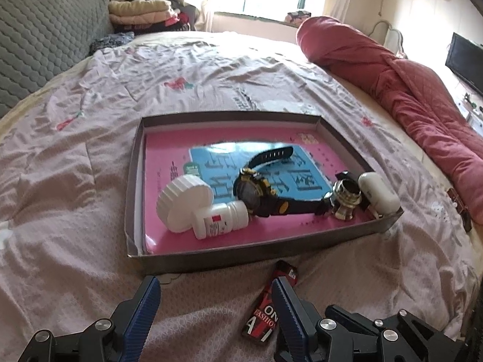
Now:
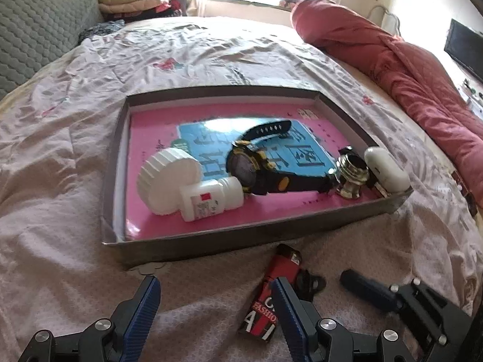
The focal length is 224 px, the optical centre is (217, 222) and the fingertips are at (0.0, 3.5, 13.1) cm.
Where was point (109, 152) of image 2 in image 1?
[128, 172]
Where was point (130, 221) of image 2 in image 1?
[148, 236]
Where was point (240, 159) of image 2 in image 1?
[247, 185]
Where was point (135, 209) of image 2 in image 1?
[152, 226]
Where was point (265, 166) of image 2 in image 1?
[268, 193]
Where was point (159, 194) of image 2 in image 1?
[177, 215]
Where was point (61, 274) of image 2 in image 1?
[85, 281]
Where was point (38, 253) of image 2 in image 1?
[62, 261]
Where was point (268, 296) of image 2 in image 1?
[268, 305]
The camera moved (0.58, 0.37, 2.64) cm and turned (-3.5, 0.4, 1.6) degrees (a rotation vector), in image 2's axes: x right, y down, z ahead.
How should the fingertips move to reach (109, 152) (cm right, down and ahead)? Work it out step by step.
Match in image 1: (128, 172)
Lens distortion: too large to triangulate
Depth by eye ~ 17.8 cm
Right of the camera ~ -9.7 cm
Down from the camera ~ -6.3 cm
Offset = (right, down, depth) - fingertips = (-9.7, -6.3, 17.8) - (0.0, 3.5, 13.1) = (-9.7, -9.8, 4.7) cm
Between the fingers? no
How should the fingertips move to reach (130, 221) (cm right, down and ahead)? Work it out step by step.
Match in image 1: (148, 236)
Lens distortion: too large to triangulate
Depth by eye ~ 16.9 cm
Right of the camera ~ -7.0 cm
Down from the camera ~ 0.0 cm
Offset = (right, down, depth) - fingertips = (-7.0, 0.0, 16.9) - (0.0, 3.5, 13.1) = (-7.0, -3.5, 3.8) cm
Between the fingers? no
